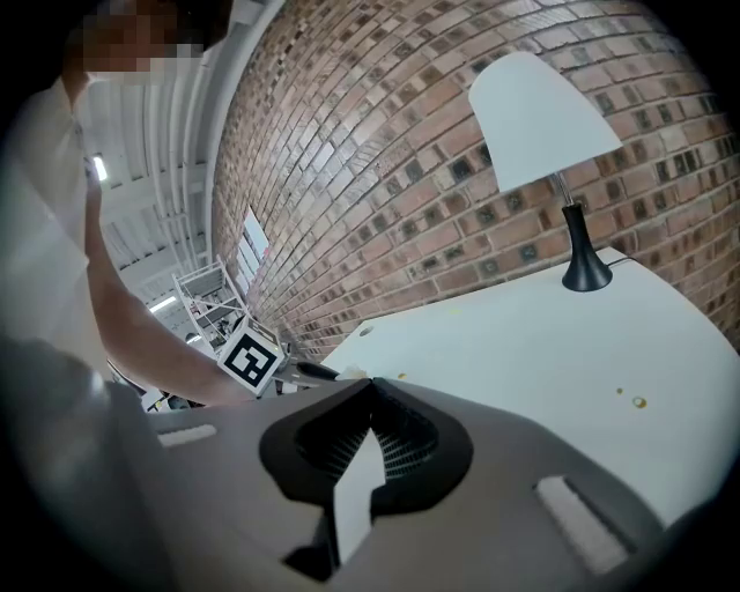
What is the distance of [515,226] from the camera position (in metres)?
0.312

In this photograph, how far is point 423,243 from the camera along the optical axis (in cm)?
45.8

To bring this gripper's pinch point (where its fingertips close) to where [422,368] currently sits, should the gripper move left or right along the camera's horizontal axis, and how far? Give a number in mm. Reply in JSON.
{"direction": "right", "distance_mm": 96}

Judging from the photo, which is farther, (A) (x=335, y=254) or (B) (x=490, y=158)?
(A) (x=335, y=254)

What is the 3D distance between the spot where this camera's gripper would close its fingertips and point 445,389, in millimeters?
175

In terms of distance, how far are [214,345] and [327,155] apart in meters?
2.243

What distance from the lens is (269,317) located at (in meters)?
1.508

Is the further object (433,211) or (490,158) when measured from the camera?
(433,211)

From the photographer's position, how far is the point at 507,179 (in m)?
0.190

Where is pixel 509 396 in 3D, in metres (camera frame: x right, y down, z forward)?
(0.155, 0.116, 0.149)

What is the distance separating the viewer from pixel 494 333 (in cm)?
25.3

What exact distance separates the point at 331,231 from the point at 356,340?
404mm

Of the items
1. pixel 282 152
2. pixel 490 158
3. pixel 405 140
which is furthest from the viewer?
pixel 282 152

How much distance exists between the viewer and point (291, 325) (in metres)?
1.258

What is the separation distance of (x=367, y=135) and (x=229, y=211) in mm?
1364

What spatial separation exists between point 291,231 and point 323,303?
0.381 m

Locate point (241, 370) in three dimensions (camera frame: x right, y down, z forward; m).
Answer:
(-0.161, 0.096, 0.175)

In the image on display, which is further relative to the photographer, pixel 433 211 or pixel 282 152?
pixel 282 152

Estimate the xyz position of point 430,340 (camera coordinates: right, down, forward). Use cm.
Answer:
(12.3, 9.9, 34.6)

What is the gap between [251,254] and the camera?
3.766ft

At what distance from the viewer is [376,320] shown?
64.2 cm

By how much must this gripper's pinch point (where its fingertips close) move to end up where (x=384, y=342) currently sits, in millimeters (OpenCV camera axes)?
(41, 80, 346)

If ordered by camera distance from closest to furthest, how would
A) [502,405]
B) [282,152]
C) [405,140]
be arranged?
[502,405], [405,140], [282,152]

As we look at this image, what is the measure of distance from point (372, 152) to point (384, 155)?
0.127ft

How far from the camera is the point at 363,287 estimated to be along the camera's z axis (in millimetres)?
657

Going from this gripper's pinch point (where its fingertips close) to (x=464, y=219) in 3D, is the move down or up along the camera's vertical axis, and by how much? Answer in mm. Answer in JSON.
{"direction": "up", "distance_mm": 231}

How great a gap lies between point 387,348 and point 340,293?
0.404 meters
